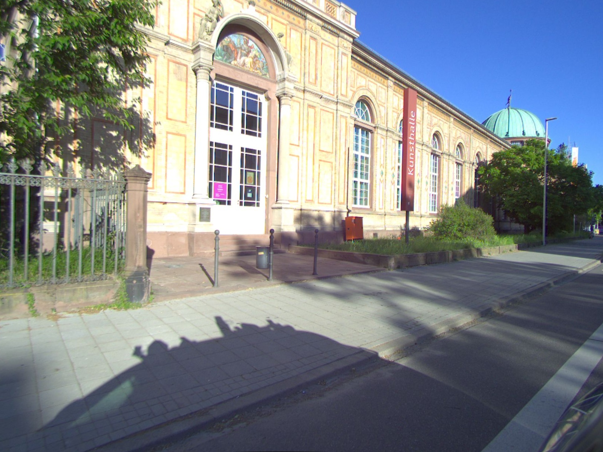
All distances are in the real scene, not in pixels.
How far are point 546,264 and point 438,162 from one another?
16144 mm

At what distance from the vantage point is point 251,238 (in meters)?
13.2

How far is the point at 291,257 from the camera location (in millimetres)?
11971

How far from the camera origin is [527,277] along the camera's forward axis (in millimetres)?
10352

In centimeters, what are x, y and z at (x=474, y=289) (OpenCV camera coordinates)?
(366, 130, 817)

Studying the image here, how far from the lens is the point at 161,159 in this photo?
1105 centimetres

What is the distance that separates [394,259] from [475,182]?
26667mm

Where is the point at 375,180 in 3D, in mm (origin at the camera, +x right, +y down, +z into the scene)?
(4112, -2419, 21135)

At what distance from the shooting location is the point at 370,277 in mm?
9034

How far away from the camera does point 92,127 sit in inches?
384

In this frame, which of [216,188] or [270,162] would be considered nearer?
[216,188]

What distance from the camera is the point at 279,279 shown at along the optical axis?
7.89 meters

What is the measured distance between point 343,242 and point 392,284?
5465mm

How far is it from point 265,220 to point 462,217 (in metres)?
10.8

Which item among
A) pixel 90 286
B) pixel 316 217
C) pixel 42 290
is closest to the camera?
pixel 42 290

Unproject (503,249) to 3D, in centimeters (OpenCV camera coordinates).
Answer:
(971, 107, 1859)

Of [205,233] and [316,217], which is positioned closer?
[205,233]

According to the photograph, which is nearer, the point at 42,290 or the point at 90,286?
the point at 42,290

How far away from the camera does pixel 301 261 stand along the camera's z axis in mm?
10917

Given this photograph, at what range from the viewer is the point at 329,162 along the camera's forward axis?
54.3ft

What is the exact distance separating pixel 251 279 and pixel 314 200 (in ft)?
27.9

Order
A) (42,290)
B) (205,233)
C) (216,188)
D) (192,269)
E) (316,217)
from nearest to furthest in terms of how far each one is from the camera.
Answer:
(42,290), (192,269), (205,233), (216,188), (316,217)

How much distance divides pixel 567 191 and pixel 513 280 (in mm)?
27691
